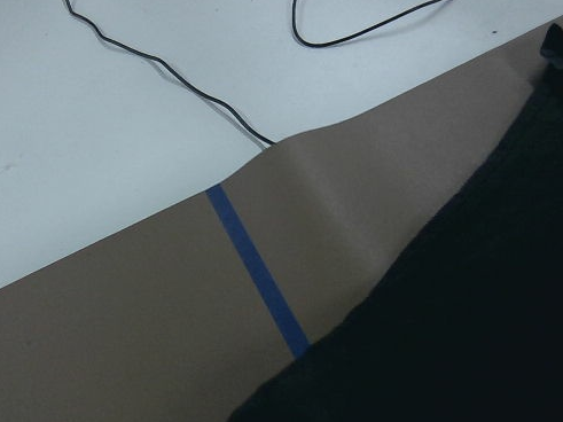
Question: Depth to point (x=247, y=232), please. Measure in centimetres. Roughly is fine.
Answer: 31 cm.

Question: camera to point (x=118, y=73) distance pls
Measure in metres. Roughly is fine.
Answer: 0.54 m.

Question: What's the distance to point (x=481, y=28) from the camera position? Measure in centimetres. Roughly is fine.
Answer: 52 cm.

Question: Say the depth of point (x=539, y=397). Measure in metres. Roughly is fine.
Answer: 0.24 m.

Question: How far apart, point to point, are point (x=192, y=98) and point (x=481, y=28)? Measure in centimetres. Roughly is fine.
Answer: 28 cm.

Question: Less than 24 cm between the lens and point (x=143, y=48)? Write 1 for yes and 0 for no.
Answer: 0

